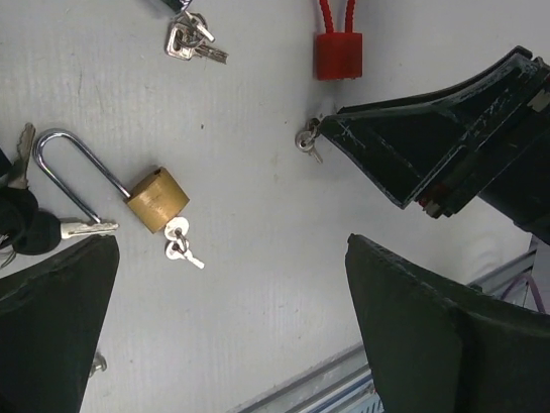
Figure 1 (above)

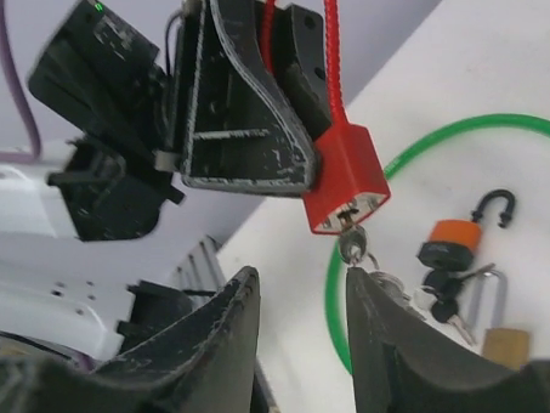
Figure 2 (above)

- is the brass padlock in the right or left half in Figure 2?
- right
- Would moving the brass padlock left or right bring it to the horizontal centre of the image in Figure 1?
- right
